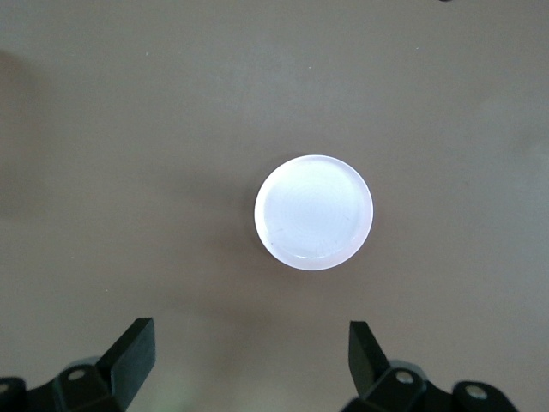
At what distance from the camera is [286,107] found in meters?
0.50

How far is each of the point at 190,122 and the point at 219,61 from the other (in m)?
0.10

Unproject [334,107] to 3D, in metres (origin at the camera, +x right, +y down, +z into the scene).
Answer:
(0.087, -0.151, 0.502)

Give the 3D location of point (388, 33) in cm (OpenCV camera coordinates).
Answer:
(16.3, -25.4, 48.1)

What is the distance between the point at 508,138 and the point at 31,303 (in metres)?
0.82

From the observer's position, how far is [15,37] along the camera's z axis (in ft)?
1.56

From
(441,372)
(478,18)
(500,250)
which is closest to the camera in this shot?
(478,18)

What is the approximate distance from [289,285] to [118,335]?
30.0 centimetres

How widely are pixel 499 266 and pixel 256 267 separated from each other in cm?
40.9

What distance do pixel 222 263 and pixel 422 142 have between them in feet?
1.21

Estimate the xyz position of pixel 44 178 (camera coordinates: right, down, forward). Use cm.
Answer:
(-36.2, -4.6, 51.2)

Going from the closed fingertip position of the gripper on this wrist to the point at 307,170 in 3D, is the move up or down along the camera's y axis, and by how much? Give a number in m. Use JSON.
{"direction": "up", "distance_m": 0.117}

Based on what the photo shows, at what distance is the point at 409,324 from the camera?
570mm

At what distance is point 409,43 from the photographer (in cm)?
48.4

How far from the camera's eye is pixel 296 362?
577mm

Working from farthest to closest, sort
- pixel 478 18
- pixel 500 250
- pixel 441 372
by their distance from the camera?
pixel 441 372, pixel 500 250, pixel 478 18

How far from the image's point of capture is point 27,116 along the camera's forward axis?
0.49 metres

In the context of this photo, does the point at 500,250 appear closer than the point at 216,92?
No

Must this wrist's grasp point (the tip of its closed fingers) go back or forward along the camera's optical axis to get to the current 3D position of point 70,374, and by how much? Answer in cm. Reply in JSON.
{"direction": "back", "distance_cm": 5.9}

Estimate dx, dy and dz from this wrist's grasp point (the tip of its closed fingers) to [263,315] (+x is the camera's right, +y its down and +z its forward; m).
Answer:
(-0.011, 0.123, 0.397)

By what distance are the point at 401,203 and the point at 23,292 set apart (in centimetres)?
63.7

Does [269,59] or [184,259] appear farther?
[184,259]

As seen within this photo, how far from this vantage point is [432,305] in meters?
0.56

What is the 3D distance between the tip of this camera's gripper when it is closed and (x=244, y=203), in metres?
0.38

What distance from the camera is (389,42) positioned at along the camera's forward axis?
48.3cm

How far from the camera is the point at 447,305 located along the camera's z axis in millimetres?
565

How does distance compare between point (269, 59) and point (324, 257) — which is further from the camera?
point (324, 257)
